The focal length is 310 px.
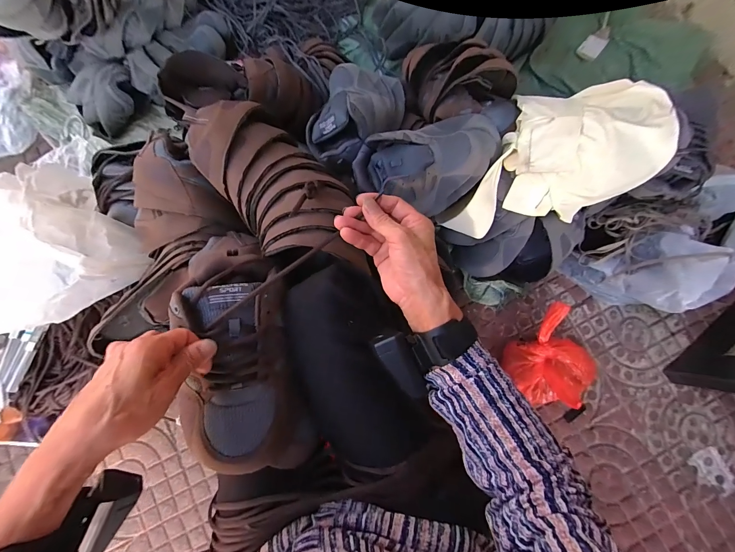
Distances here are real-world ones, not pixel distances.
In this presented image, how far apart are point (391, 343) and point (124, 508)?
24.9 centimetres

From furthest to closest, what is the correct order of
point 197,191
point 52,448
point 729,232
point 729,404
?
point 729,404 > point 729,232 > point 197,191 > point 52,448

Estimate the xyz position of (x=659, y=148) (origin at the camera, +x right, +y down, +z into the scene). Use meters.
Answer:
(0.490, -0.213, 0.520)

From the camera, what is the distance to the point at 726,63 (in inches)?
36.19

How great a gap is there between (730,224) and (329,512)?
3.370 feet

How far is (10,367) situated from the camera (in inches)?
20.14

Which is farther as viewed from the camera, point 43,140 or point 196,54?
point 43,140

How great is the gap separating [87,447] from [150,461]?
0.703m

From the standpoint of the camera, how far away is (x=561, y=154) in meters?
0.541

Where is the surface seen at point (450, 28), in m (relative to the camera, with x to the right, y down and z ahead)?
(0.210, -0.623, 0.780)

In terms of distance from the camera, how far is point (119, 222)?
52.1 cm

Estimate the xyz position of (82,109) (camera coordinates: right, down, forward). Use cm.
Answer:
(-80.2, -46.8, 87.1)

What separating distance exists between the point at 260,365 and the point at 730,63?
58.74 inches

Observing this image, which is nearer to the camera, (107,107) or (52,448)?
(52,448)

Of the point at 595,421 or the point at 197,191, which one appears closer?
the point at 197,191

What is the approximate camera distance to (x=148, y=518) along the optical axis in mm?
714

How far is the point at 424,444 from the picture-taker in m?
0.342

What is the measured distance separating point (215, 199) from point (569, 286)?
32.79 inches

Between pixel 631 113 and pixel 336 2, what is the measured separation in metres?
0.869

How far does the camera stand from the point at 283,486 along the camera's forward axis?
13.66 inches

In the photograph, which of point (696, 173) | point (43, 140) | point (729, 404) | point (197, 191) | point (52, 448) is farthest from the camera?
point (43, 140)

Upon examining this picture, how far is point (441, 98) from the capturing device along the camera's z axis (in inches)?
25.75

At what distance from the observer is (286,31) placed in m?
0.921
